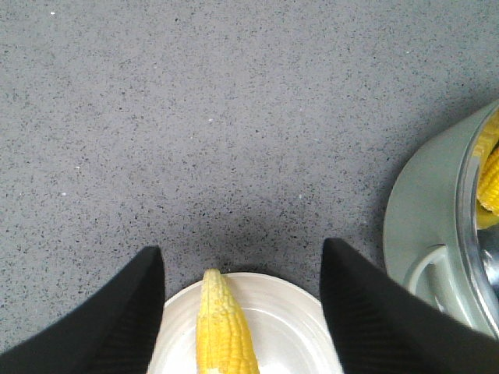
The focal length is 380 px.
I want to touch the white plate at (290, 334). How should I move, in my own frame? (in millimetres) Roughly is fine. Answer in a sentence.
The fingertips need to go 45 mm right, 178 mm down and 153 mm forward.
